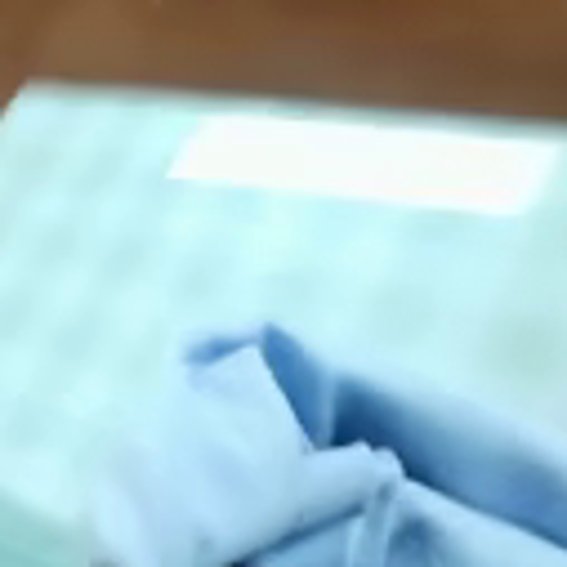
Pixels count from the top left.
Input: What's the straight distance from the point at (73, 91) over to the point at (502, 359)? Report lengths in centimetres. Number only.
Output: 47.1
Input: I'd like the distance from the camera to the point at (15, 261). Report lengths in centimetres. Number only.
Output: 79.0
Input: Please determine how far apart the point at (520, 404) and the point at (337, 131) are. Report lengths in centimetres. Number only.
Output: 25.4
